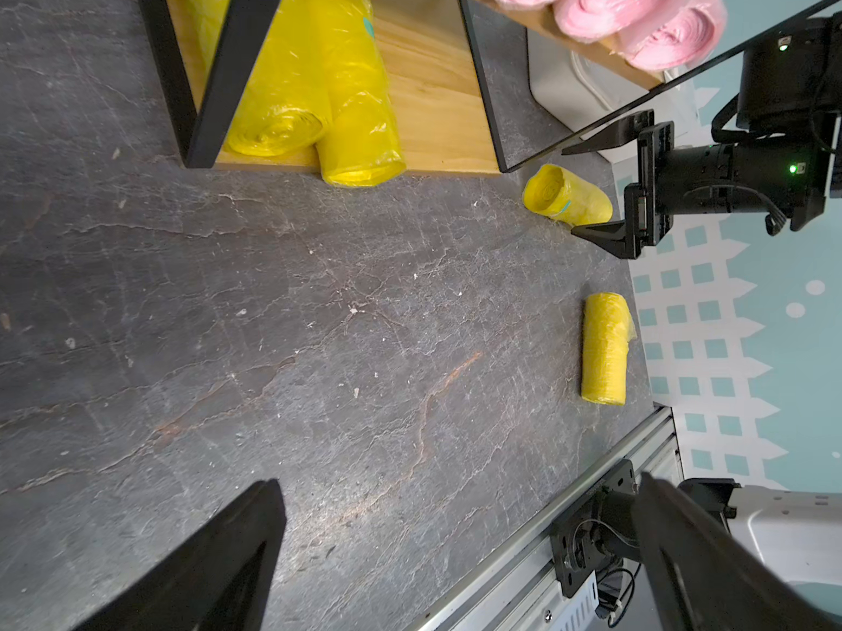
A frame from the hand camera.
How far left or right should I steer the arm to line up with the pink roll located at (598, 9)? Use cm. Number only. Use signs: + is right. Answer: 6.5
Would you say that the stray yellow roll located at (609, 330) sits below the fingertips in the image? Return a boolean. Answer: false
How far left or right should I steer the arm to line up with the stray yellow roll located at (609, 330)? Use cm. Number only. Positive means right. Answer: 18.9
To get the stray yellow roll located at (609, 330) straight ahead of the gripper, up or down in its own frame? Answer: down
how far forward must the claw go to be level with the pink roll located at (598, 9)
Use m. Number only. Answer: 0.136
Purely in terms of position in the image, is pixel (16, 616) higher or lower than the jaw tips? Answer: lower
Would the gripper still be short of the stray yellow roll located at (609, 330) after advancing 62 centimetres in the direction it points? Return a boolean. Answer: false
